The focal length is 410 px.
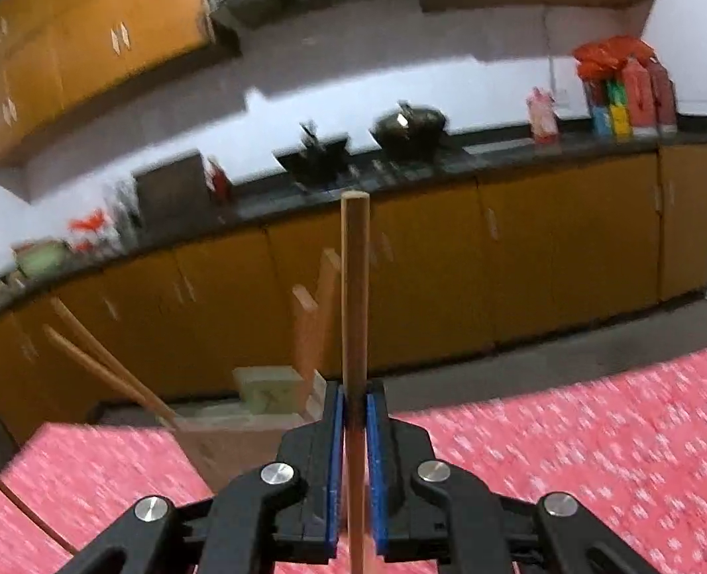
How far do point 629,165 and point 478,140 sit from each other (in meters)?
0.736

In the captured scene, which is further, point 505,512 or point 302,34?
point 302,34

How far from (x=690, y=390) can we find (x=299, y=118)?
182.6 cm

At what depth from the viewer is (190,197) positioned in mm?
1887

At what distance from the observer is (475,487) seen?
72 millimetres

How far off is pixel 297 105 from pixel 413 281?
100.4 centimetres

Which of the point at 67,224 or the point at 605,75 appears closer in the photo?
the point at 605,75

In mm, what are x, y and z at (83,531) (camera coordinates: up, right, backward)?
(-286, -317, -337)

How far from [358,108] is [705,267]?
1790 mm

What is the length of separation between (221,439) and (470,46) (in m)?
1.938

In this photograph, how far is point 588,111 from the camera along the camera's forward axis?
167.5 centimetres

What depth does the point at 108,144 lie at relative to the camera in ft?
6.109

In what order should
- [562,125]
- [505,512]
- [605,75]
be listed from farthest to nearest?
[562,125] > [605,75] > [505,512]

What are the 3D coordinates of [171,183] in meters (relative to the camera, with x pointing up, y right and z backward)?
(0.520, -0.911, -1.871)

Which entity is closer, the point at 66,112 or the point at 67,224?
the point at 66,112

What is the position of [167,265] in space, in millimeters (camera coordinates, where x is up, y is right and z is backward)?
(83, -718, -1473)

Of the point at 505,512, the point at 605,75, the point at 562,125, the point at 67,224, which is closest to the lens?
the point at 505,512

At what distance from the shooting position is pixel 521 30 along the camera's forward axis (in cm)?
156.9

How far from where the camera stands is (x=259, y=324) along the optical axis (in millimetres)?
1548

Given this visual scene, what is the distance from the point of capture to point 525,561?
0.199 ft

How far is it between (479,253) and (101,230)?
1926 millimetres

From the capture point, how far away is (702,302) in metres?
1.427

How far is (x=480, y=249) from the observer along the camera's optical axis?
1.401 m
